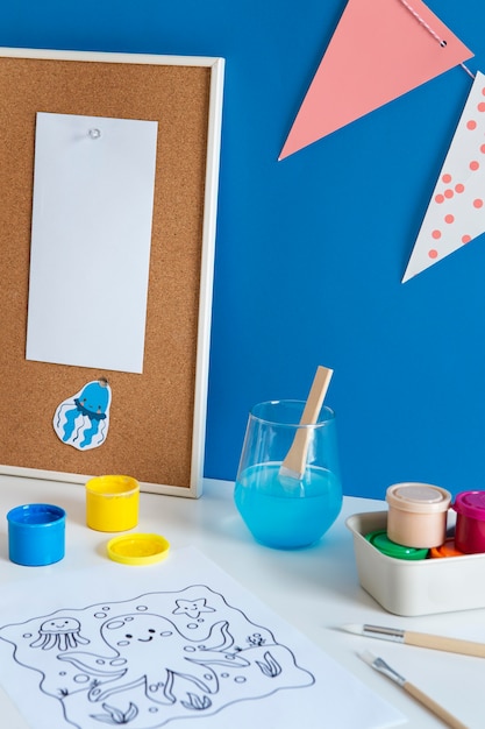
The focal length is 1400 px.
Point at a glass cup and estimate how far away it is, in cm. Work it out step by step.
Position in the image: (282, 490)
Edges: (287, 400), (289, 549)
Size in pixels = √((289 - 287)² + (549 - 400)²) = 149 px
Real size ≈ 10.9 cm
Depth = focal length × real size / size in pixels = 1400 × 10.9 / 149 = 102.4 cm
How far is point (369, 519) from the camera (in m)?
1.005
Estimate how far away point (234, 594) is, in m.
0.959
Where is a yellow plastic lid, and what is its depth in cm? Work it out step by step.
Position in the image: (137, 549)
Edges: (108, 550), (169, 547)
Size in pixels = √((169 - 108)² + (550 - 547)²) = 61 px
Real size ≈ 4.4 cm
Depth = focal length × real size / size in pixels = 1400 × 4.4 / 61 = 101.0 cm
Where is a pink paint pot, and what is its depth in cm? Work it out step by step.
Position in the image: (418, 514)
Edges: (407, 483), (428, 547)
Size in pixels = √((428 - 407)² + (547 - 483)²) = 67 px
Real size ≈ 4.6 cm
Depth = focal length × real size / size in pixels = 1400 × 4.6 / 67 = 96.1 cm
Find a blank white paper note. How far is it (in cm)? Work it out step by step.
Position in the image: (91, 241)
Edges: (86, 365), (95, 118)
Size in pixels = √((95 - 86)² + (365 - 118)²) = 247 px
Real size ≈ 19.7 cm
Depth = focal length × real size / size in pixels = 1400 × 19.7 / 247 = 111.7 cm
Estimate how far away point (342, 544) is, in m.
1.052
